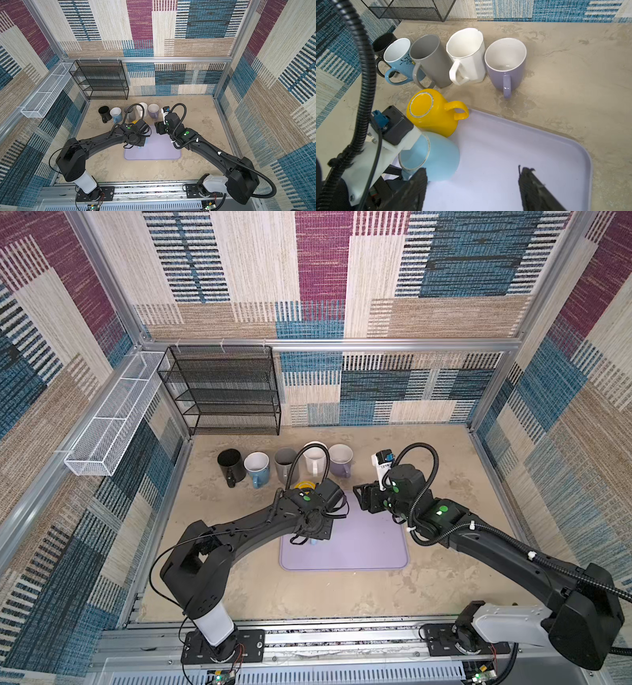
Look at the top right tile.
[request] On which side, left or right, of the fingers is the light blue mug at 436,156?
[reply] left
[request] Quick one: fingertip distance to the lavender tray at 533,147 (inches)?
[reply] 8.5
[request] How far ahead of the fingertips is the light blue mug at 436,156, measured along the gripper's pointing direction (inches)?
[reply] 4.1
